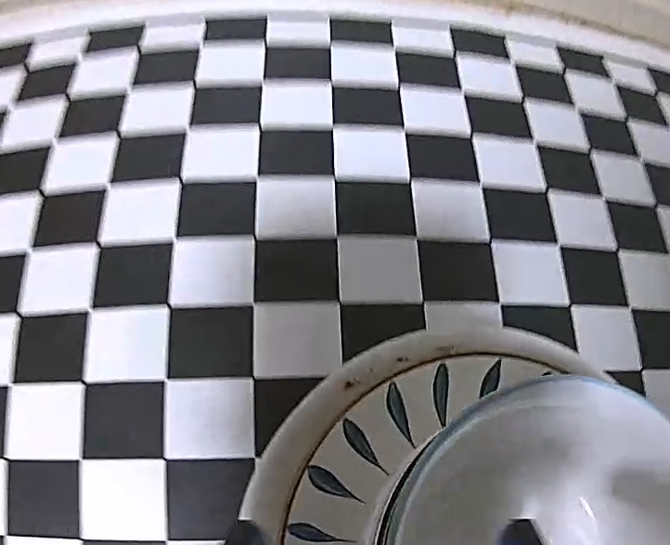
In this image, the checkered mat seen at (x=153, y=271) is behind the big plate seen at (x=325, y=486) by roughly 80 millimeters.
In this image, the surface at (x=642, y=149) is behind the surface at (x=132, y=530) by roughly 132 millimeters.
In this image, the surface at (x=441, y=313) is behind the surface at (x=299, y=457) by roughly 83 millimeters.
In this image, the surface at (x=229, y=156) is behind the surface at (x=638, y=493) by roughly 186 millimeters.
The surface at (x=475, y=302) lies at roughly 302 millimeters from the camera.
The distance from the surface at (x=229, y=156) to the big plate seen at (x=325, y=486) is 202 millimeters.
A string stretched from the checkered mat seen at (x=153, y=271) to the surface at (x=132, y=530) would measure 134 millimeters.
